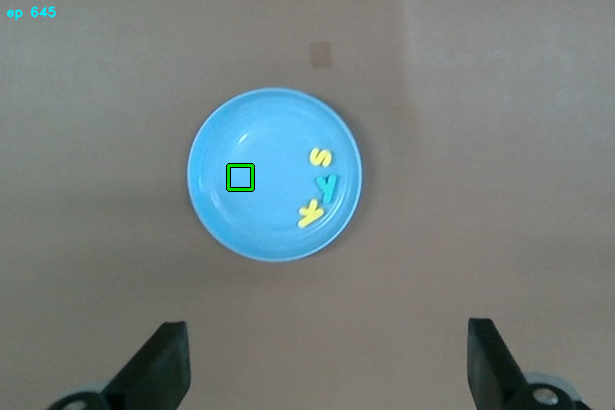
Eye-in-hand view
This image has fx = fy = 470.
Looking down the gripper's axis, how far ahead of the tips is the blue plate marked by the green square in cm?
about 40 centimeters
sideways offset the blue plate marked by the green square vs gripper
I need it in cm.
left 13 centimeters
